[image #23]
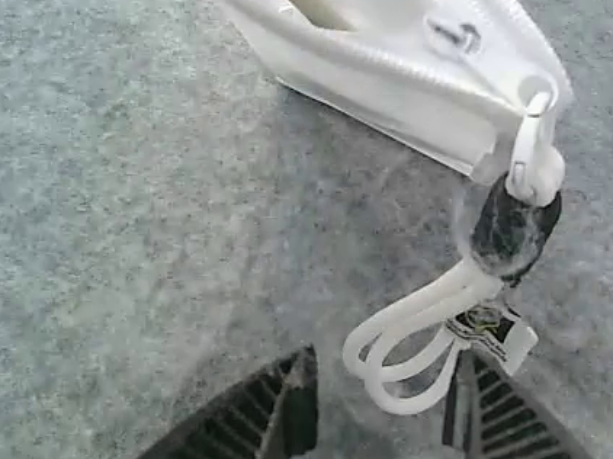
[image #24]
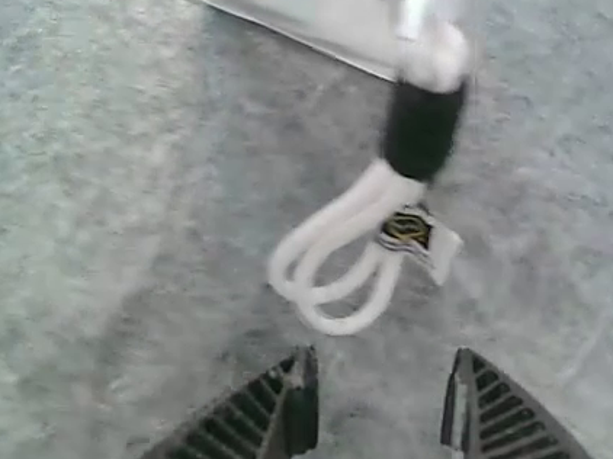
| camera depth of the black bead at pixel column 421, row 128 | 13.9 cm. |
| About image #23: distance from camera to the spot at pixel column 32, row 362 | 24.5 cm. |
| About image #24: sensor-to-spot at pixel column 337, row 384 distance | 23.3 cm. |
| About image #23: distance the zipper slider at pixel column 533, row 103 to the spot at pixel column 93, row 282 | 19.4 cm. |
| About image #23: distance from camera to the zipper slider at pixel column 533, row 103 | 12.6 cm. |
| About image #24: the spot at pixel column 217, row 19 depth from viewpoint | 31.6 cm. |
